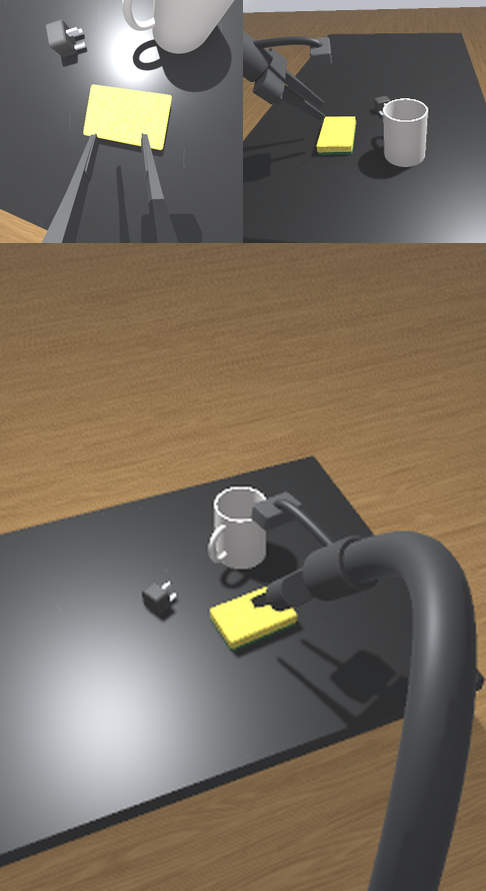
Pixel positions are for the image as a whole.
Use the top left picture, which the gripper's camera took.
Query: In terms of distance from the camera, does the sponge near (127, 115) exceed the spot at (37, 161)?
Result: nope
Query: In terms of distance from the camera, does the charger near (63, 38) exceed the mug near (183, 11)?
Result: yep
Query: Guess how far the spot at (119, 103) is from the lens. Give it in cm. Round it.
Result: 18
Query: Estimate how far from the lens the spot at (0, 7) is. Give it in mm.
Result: 246
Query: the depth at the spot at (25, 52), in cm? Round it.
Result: 24
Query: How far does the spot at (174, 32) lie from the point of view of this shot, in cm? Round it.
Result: 15
